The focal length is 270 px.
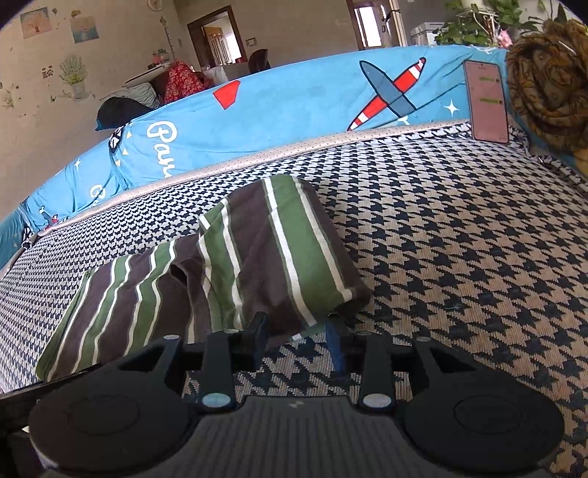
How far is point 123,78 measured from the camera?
1.894 m

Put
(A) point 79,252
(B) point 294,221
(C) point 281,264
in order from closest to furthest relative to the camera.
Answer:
(C) point 281,264 → (B) point 294,221 → (A) point 79,252

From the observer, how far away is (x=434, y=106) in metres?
0.406

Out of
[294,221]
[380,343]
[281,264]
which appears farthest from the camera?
[294,221]

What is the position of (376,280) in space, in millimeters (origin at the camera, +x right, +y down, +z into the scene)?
(61, 19, 201)

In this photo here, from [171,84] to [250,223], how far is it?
75.66 inches

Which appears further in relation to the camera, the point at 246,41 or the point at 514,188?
the point at 246,41

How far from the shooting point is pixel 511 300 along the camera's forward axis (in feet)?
0.475

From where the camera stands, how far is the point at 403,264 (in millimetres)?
206

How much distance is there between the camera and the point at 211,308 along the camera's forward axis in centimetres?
18.8

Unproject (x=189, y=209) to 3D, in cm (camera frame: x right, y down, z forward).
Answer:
(-17.0, -7.5, 41.3)

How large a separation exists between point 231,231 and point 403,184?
0.200 metres

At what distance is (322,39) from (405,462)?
4.578 meters

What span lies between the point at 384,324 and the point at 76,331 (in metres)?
0.332

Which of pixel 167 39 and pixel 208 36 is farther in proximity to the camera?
pixel 208 36

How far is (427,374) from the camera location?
0.064 metres

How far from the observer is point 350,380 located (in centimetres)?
14.7

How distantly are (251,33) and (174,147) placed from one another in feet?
13.894

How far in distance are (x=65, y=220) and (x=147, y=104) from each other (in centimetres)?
147.4

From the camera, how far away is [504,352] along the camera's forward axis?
121mm

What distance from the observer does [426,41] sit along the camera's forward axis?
1129 millimetres

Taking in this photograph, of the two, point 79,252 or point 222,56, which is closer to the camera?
point 79,252

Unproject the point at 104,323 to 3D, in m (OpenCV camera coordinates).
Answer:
(-0.215, 0.076, 0.246)
